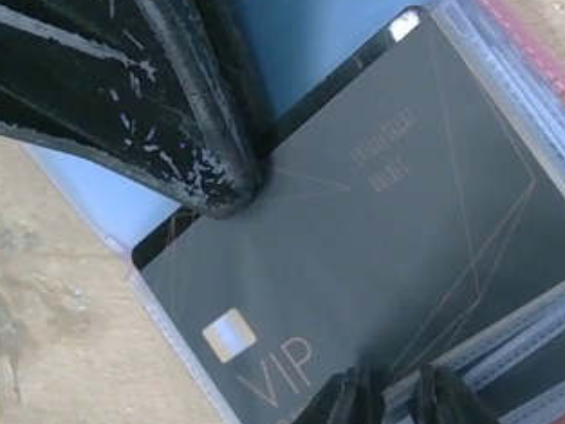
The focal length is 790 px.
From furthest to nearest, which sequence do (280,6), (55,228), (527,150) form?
1. (55,228)
2. (280,6)
3. (527,150)

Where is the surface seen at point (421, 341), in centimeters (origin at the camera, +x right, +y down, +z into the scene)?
(2.7, 2.5, 14.6)

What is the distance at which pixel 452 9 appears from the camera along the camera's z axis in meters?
0.139

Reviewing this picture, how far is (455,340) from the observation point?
0.469 ft

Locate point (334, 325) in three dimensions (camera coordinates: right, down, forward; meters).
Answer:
(0.011, 0.022, 0.155)

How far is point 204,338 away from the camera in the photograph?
0.168m

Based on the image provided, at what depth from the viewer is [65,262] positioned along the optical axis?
20.4 cm

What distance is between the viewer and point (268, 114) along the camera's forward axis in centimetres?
15.5

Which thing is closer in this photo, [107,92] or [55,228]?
[107,92]

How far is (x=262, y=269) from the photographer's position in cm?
16.0

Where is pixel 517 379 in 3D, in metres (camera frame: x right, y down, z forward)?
(0.043, 0.031, 0.140)

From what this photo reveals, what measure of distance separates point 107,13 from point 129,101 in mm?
17

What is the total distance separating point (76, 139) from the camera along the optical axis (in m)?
0.143

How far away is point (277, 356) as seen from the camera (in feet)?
0.530

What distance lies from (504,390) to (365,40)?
7.0cm

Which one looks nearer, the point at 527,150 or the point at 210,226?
the point at 527,150

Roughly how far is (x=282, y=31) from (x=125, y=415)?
0.109 meters

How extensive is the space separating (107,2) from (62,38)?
0.010m

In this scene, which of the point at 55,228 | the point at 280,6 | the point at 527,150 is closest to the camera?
the point at 527,150

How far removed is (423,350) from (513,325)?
0.72 inches

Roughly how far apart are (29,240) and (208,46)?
9.7 centimetres

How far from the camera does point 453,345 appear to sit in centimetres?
14.3

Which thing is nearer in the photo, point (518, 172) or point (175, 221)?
point (518, 172)
